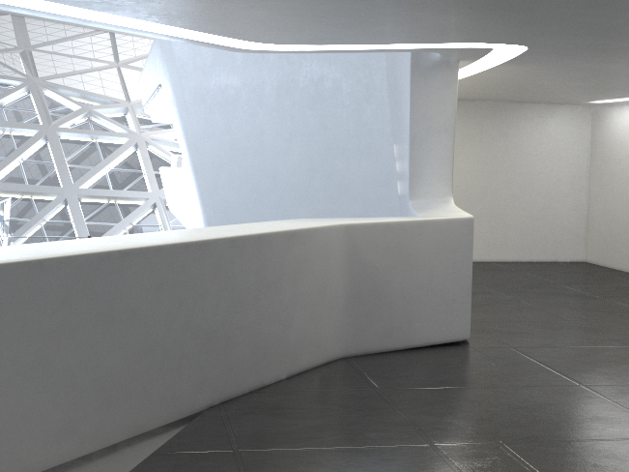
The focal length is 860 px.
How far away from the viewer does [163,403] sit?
793cm

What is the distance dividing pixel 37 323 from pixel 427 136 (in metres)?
7.96

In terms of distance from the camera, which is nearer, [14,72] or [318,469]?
[318,469]

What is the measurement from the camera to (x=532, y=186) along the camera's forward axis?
21.1 m

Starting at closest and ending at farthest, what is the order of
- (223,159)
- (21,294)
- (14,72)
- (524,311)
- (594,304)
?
(21,294) < (524,311) < (594,304) < (223,159) < (14,72)

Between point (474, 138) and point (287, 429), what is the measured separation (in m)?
13.9

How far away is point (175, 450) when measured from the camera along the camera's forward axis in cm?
730

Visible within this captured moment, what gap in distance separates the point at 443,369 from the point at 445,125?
417cm

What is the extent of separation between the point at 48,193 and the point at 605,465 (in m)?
44.2

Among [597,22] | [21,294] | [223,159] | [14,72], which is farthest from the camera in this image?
[14,72]

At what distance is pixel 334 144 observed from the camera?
1750 centimetres

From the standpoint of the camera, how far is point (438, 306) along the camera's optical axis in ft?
37.9

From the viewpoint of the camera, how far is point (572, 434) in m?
8.14

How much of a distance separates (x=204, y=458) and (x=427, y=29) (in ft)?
15.9

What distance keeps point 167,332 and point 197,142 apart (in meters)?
14.4

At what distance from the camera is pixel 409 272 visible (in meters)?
11.2

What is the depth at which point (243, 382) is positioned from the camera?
29.5 ft

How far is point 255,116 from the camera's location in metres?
19.7

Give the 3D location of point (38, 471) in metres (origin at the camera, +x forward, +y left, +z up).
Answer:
(6.71, 2.16, -1.83)

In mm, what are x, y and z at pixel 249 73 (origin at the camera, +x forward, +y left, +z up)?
(19850, 1517, 3791)

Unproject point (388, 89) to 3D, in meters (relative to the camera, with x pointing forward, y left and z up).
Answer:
(16.07, -1.40, 2.75)

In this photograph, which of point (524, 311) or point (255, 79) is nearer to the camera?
point (524, 311)
